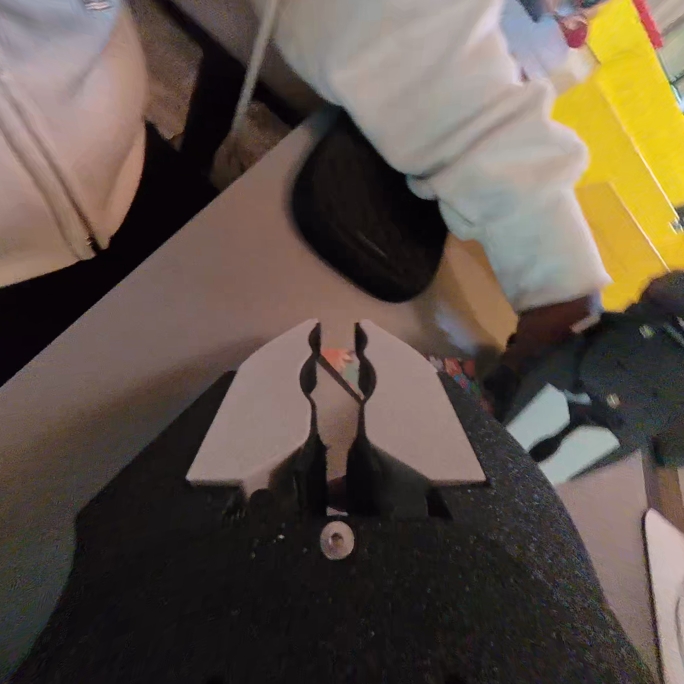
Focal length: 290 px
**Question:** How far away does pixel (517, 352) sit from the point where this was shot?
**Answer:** 0.215 m.

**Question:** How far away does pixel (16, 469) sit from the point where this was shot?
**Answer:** 0.100 m.

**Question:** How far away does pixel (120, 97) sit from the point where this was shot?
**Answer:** 0.152 m.

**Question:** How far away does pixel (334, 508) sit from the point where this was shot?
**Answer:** 0.155 m.

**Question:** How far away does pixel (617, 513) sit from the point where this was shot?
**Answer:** 0.310 m.

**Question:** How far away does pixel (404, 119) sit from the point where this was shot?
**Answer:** 0.192 m.

